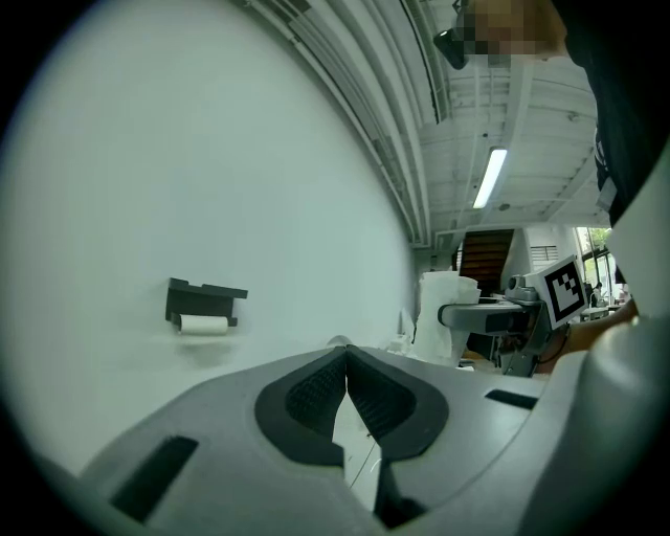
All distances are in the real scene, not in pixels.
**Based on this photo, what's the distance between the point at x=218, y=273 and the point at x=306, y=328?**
1.4 feet.

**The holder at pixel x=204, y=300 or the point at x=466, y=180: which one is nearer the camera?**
The holder at pixel x=204, y=300.

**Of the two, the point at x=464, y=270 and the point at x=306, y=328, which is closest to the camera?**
The point at x=306, y=328.

